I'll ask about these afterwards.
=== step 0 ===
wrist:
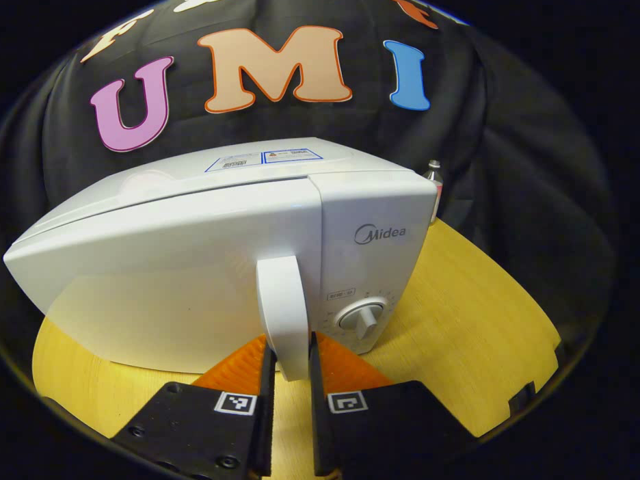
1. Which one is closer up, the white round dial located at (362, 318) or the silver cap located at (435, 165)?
The white round dial
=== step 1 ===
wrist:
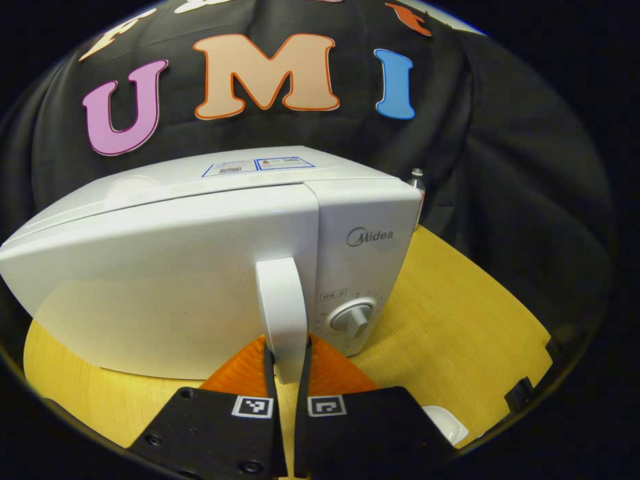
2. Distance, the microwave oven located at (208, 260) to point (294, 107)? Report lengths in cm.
Approximately 49.5 cm
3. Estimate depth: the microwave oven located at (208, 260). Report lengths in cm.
Approximately 9.9 cm
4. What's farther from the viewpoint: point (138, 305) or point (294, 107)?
Point (294, 107)
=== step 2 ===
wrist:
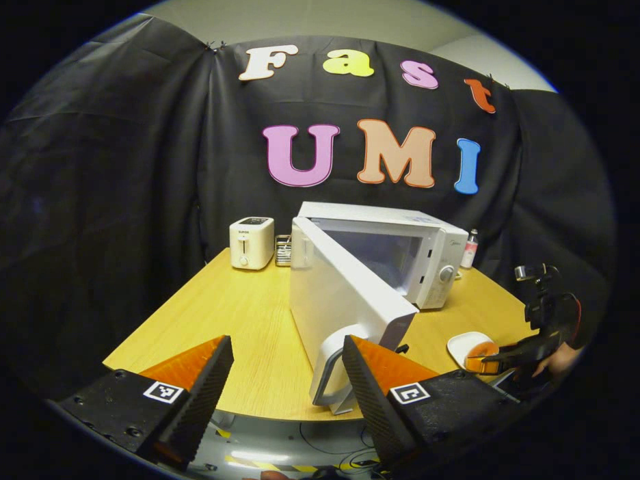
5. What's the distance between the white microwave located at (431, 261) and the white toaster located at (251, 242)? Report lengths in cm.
Approximately 50.1 cm
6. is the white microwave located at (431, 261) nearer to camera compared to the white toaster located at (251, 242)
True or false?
True
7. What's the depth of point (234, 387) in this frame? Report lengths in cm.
Approximately 24.1 cm
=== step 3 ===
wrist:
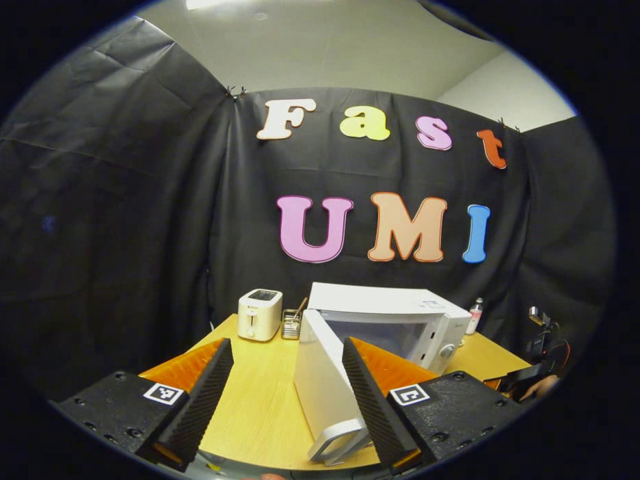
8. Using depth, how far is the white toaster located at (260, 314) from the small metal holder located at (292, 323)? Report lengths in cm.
Approximately 15.4 cm
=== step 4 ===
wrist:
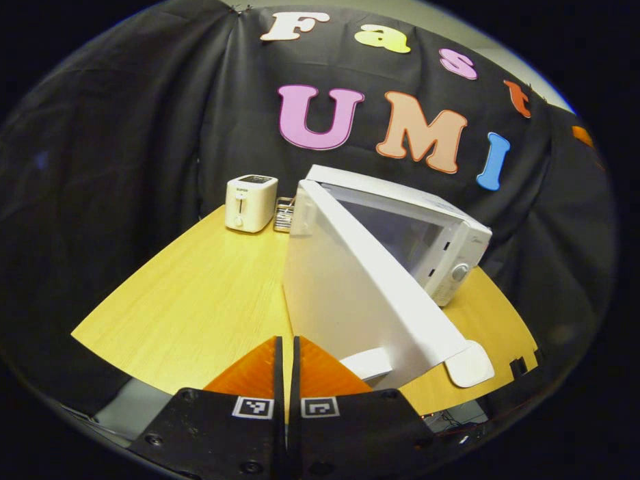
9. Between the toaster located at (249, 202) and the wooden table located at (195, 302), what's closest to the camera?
The wooden table
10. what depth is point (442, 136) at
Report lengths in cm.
Approximately 64.1 cm
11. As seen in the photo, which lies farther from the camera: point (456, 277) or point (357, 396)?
Point (456, 277)
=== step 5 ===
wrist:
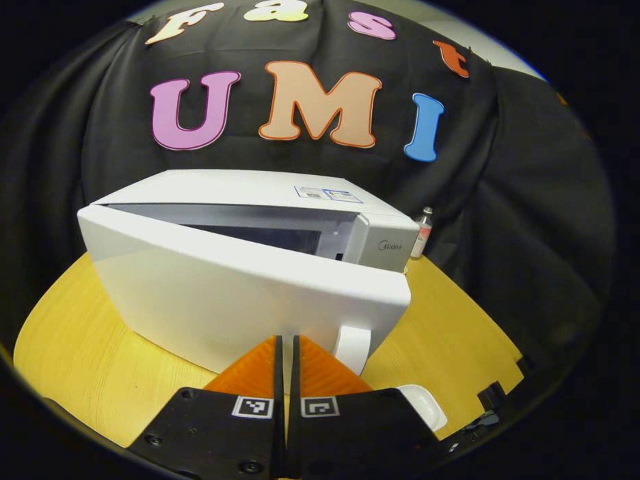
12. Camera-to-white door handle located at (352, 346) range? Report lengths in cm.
Approximately 12.3 cm
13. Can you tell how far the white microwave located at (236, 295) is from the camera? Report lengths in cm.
Approximately 13.0 cm
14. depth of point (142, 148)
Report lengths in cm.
Approximately 45.0 cm
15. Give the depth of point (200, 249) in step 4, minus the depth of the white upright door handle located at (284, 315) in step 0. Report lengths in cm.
38.5 cm
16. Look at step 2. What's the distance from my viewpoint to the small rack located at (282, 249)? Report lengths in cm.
Approximately 74.8 cm
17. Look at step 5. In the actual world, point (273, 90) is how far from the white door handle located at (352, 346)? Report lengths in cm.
Approximately 65.6 cm
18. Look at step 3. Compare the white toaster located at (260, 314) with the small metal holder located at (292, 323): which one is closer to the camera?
The white toaster
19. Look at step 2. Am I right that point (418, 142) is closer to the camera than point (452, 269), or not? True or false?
False
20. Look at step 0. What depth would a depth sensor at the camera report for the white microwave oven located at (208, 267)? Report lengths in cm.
Approximately 9.9 cm
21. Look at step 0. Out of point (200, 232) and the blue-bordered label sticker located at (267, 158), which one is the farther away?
The blue-bordered label sticker located at (267, 158)
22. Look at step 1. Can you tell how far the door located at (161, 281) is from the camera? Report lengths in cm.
Approximately 9.6 cm
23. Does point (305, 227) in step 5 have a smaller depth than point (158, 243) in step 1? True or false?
False
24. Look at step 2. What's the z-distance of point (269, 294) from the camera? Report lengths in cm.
Approximately 54.5 cm
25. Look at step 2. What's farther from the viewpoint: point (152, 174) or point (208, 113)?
Point (208, 113)
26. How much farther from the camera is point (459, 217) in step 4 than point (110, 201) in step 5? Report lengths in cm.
21.4 cm
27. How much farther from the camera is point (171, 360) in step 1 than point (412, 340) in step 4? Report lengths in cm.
4.5 cm
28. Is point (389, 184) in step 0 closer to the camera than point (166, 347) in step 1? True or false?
True
